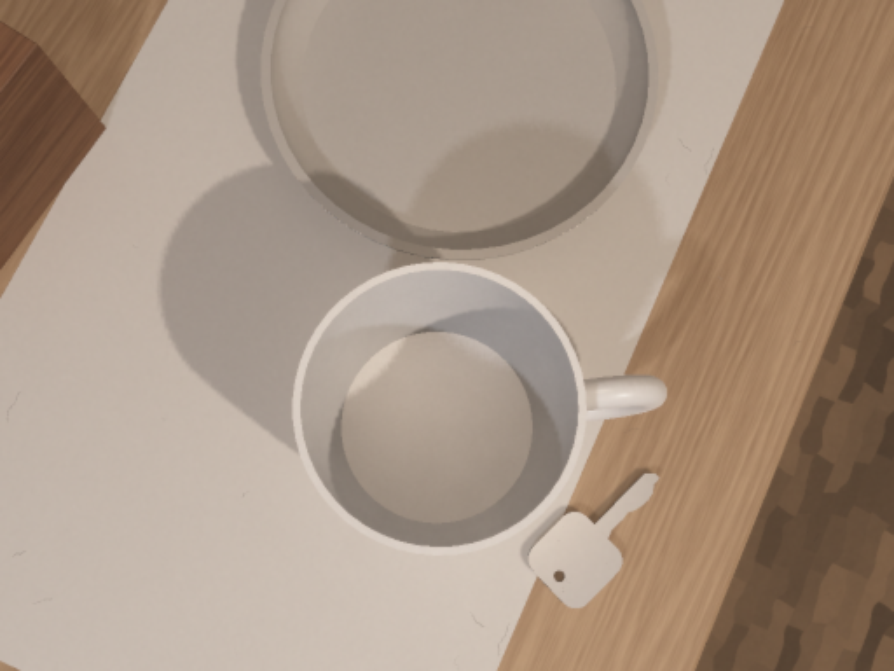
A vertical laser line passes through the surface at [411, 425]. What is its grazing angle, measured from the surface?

About 90 degrees

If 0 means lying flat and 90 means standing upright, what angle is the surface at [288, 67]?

About 37 degrees

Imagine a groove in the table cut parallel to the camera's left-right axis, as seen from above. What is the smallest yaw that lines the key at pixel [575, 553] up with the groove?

About 44 degrees

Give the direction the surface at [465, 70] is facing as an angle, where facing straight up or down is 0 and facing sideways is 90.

About 0 degrees

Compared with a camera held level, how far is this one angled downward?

About 79 degrees

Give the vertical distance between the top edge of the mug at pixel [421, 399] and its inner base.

About 7cm

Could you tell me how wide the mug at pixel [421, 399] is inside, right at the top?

About 8cm

